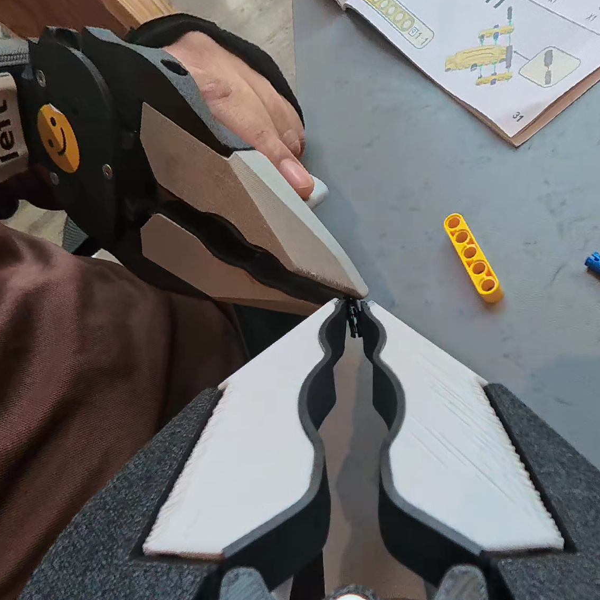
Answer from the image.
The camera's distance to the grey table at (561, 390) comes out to 11.9 centimeters.
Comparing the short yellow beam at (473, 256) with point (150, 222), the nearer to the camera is the short yellow beam at (473, 256).
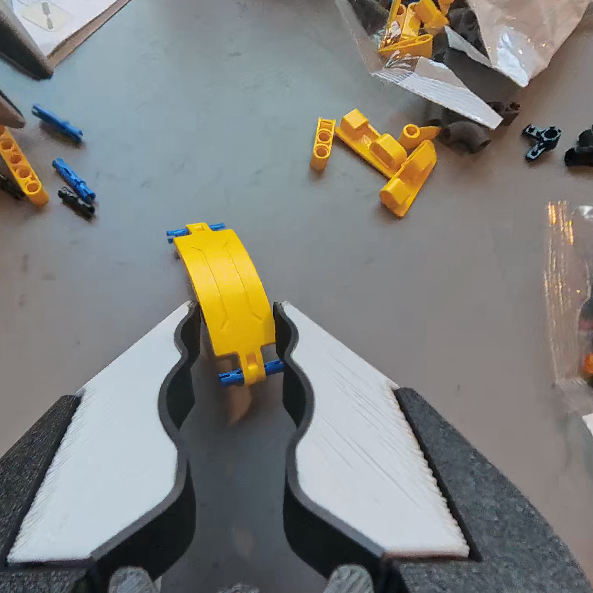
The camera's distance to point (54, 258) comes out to 16.3 centimeters.
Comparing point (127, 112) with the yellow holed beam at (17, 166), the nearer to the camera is the yellow holed beam at (17, 166).
